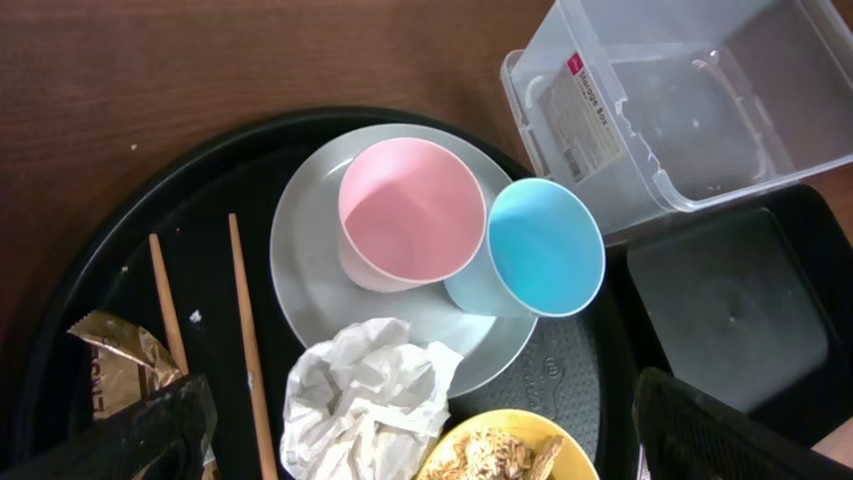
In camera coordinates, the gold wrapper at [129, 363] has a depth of 0.21 m.
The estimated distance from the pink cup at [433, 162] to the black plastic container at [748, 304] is 0.34 m.
